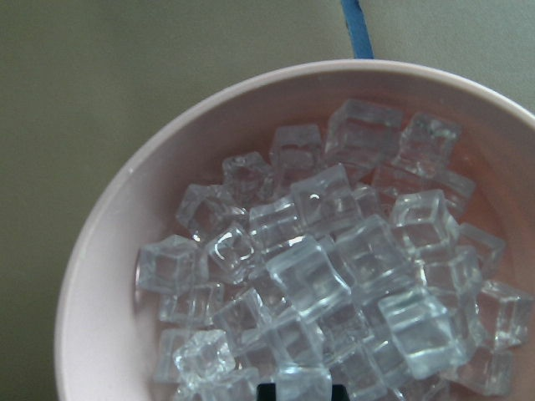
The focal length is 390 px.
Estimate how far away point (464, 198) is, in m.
0.173
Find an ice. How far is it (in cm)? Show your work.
Position in the image: (247, 175)
Edges: (243, 154), (254, 204)
Size in the image = sqrt((254 - 243)^2 + (204 - 154)^2) = 51 px
Actual size ≈ 2.3 cm
Depth = focal length * actual size / size in the image = 390 * 2.3 / 51 = 17.6 cm
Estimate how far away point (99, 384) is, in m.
0.146
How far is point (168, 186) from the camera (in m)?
0.156
